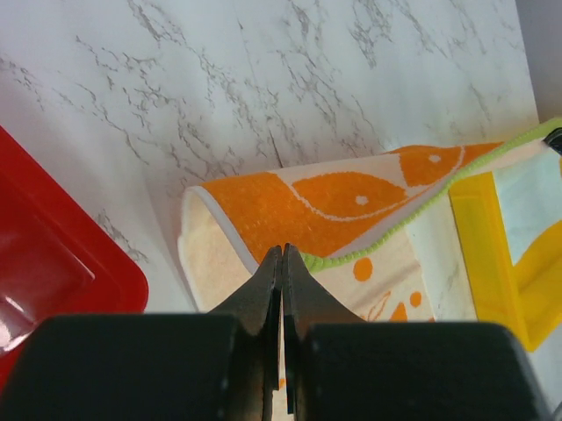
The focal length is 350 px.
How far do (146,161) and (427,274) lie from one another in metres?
0.330

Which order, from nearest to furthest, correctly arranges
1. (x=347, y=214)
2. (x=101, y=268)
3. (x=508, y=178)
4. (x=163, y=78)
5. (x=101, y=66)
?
(x=101, y=268) < (x=347, y=214) < (x=101, y=66) < (x=163, y=78) < (x=508, y=178)

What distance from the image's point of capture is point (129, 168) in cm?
24.9

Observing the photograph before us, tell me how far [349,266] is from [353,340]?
32.2 centimetres

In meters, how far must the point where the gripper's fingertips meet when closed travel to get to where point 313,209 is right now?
0.061

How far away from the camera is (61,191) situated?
161mm

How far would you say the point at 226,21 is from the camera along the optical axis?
0.966 ft

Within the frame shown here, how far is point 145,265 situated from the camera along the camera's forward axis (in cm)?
25.1

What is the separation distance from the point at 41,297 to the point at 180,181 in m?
0.119

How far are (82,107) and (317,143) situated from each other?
198mm

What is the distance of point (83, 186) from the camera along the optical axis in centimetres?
23.4

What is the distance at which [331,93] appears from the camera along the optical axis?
348 mm

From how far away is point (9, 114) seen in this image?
8.47 inches

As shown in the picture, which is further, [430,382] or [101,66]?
[101,66]

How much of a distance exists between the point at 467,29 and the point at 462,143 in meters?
0.170

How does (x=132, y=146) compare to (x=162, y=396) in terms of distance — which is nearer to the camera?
(x=162, y=396)

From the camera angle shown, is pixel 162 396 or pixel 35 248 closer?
pixel 162 396

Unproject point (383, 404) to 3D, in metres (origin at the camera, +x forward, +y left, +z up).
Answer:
(0.029, -0.008, -0.016)

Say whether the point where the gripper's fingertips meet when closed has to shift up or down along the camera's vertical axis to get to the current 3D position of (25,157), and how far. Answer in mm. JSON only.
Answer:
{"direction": "up", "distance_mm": 43}

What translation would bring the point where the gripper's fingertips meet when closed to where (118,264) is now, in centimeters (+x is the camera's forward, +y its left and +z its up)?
(2.3, 8.2, -0.8)

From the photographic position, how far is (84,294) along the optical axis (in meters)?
0.220

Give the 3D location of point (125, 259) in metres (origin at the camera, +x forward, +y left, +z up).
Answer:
(0.174, 0.082, -0.024)

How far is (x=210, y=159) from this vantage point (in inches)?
11.03

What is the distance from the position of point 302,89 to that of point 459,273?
0.999ft

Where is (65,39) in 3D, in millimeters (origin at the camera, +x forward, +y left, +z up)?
(233, 151, 118)

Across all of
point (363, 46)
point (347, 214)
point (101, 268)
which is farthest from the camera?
point (363, 46)

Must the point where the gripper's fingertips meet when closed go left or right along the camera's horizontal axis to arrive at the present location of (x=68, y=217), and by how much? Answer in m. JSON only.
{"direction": "left", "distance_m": 0.102}
